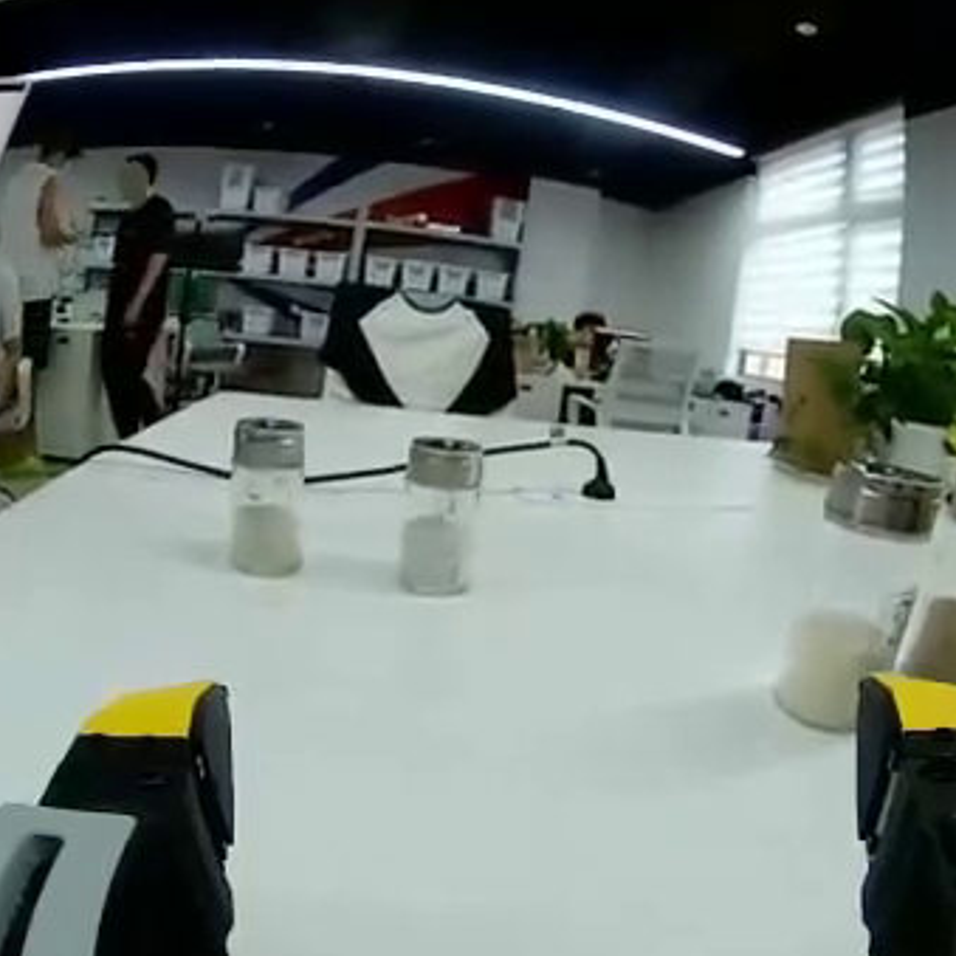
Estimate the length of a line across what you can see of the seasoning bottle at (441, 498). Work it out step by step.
Real size ≈ 9.0 cm
Edge pixels: (435, 592), (446, 440)
Apparent size = sqrt((446 - 435)^2 + (592 - 440)^2) = 152 px
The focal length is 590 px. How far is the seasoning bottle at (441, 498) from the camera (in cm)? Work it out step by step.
Depth = focal length * real size / apparent size = 590 * 9.0 / 152 = 34.9 cm
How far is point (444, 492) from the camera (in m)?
0.327
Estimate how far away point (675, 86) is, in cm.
338.5
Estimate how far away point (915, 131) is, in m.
2.469
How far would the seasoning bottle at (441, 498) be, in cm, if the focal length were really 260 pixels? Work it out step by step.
Depth = focal length * real size / apparent size = 260 * 9.0 / 152 = 15.4 cm
